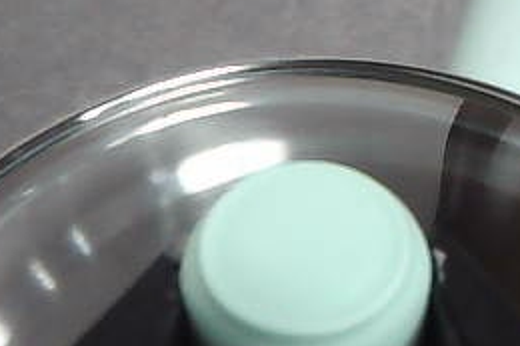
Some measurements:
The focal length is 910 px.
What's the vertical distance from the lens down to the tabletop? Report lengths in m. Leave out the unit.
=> 0.286
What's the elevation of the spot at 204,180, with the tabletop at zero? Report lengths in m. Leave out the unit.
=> 0.131
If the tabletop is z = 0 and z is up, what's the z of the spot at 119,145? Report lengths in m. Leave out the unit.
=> 0.141
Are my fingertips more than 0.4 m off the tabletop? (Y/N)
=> N
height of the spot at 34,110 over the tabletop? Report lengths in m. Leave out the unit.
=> 0.000
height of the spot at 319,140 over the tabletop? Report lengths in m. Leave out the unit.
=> 0.137
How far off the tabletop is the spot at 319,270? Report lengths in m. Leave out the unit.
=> 0.195
